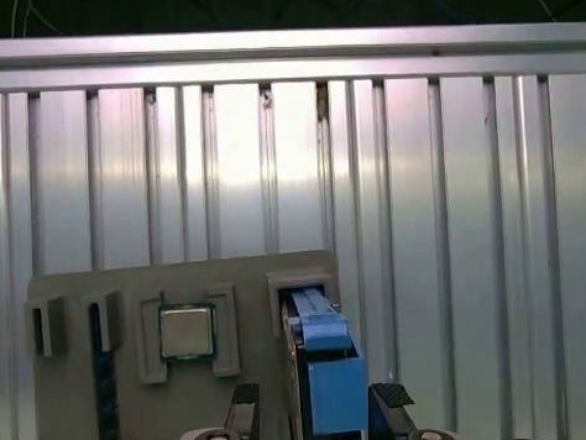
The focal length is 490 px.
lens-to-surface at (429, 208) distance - 34.7 cm.
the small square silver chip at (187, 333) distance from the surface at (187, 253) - 5.4 cm.
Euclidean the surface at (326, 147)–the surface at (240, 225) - 8.2 cm.
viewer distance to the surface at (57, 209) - 33.3 cm.
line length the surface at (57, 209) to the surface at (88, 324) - 8.7 cm.
